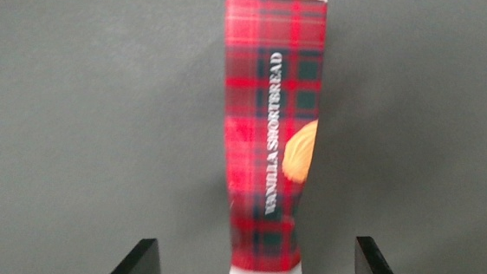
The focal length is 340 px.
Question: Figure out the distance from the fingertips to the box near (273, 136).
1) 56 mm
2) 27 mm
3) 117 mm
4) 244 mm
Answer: 1

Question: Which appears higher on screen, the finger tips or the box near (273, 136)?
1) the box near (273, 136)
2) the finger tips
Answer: 1

